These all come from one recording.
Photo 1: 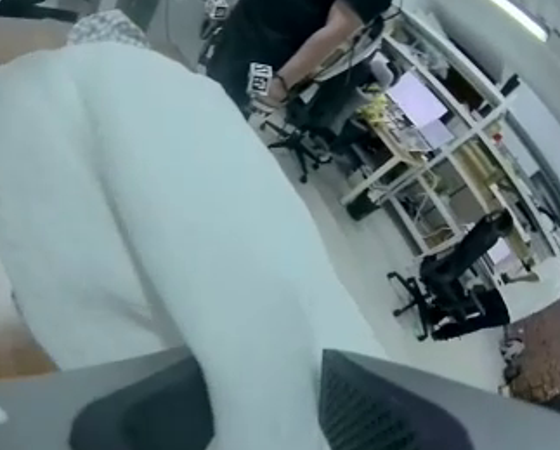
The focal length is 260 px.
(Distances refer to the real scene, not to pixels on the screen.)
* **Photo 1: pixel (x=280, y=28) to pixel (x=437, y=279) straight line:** 2012 millimeters.
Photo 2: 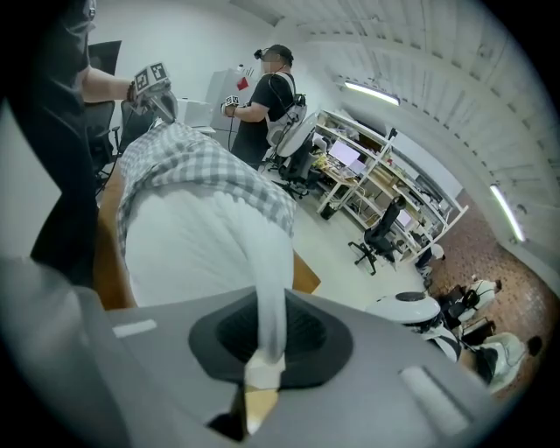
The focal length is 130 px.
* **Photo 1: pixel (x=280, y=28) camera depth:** 825 millimeters.
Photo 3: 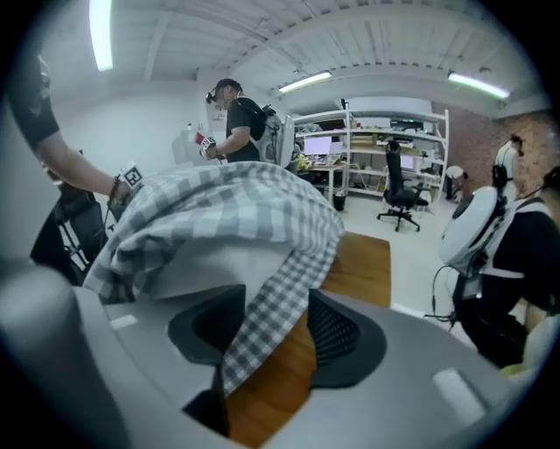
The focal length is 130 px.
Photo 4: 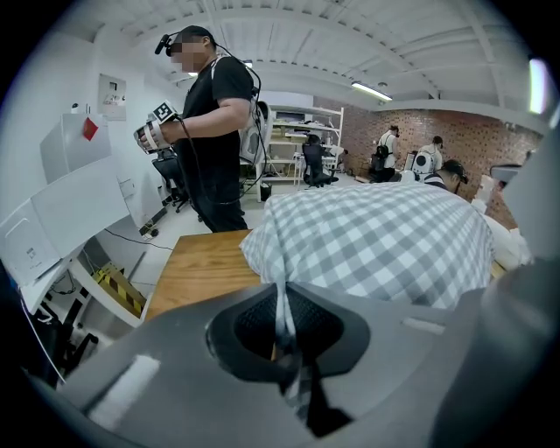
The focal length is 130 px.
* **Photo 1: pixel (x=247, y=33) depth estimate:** 870 millimeters.
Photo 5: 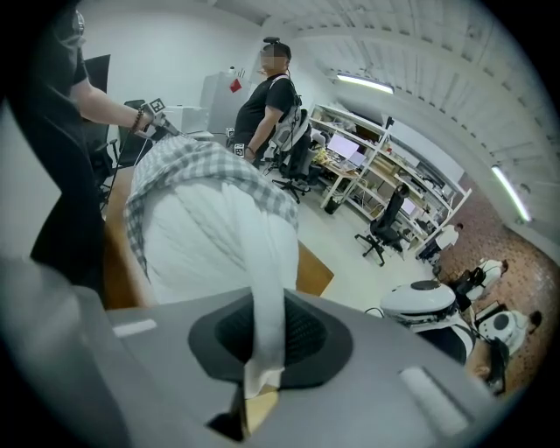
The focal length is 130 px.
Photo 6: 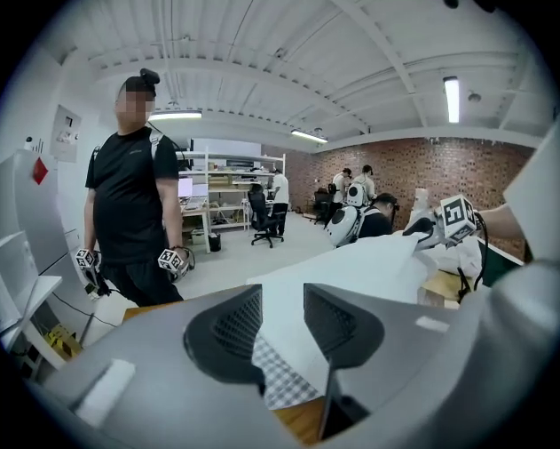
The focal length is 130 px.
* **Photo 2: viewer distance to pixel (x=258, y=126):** 860 millimeters.
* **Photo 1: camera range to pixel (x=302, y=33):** 825 millimeters.
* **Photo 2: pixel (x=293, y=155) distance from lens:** 1835 millimeters.
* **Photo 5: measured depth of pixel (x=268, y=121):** 751 millimeters.
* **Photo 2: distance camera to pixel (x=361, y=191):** 2718 millimeters.
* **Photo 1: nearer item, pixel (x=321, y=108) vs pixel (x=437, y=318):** Pixel (x=321, y=108).
